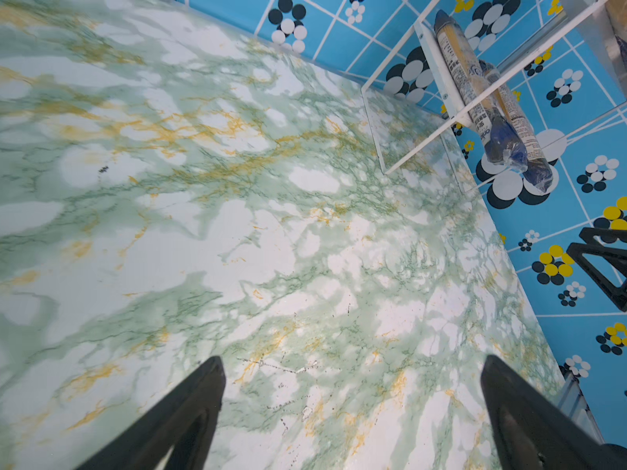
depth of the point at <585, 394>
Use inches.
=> 22.2 in
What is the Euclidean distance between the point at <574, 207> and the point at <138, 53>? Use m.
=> 0.869 m
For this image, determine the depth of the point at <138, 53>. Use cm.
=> 32.5 cm
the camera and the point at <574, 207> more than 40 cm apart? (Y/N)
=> Y
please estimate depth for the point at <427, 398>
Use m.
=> 0.351 m
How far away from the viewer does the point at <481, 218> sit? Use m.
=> 0.623 m
